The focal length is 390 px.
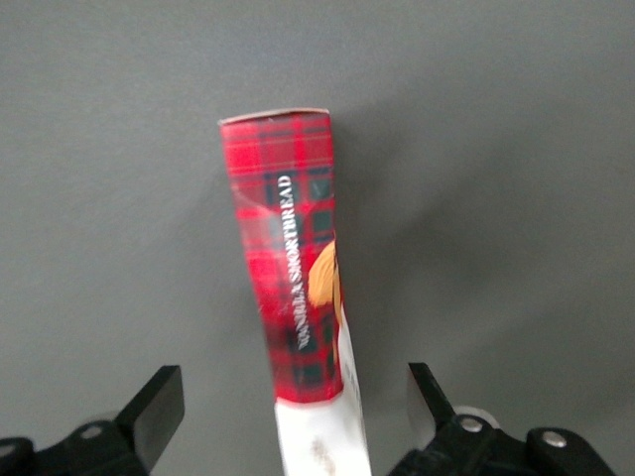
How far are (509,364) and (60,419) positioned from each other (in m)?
0.336

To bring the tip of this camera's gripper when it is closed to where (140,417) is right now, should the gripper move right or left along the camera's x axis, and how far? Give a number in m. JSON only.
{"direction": "left", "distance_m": 0.042}

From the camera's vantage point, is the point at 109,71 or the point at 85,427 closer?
the point at 85,427

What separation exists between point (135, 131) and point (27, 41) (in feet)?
0.229

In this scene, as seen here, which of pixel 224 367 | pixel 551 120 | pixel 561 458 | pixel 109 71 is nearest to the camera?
pixel 561 458

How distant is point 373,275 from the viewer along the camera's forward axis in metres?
0.264

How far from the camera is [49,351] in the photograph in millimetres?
263

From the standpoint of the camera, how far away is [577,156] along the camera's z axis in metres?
0.252

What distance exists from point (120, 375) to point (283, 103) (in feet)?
0.716

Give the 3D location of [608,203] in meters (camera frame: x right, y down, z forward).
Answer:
(0.199, -0.027, 0.263)

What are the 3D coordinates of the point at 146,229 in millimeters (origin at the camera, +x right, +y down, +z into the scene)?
(-111, -9, 245)

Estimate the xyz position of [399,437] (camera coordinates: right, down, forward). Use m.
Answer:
(0.063, 0.155, 0.305)

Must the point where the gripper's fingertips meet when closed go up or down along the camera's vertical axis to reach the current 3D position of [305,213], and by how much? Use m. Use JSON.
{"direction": "up", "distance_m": 0.063}

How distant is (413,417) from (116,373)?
225 mm

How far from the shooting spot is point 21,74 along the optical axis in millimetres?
216

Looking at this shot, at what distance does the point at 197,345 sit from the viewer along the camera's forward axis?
0.885 ft

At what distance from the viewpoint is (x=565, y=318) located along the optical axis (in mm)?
286

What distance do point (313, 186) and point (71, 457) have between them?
0.103m

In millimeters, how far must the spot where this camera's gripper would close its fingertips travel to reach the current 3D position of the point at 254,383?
133

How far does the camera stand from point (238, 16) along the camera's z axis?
21.5 cm

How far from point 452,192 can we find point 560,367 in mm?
170

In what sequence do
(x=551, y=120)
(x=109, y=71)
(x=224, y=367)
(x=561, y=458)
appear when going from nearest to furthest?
1. (x=561, y=458)
2. (x=109, y=71)
3. (x=551, y=120)
4. (x=224, y=367)

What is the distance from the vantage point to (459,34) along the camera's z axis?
22.6 cm

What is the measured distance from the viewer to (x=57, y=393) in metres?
0.272

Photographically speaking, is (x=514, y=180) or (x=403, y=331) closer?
(x=514, y=180)

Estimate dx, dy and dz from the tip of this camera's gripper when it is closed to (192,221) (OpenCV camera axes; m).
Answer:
(-0.069, -0.066, 0.082)

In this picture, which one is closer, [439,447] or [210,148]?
[439,447]
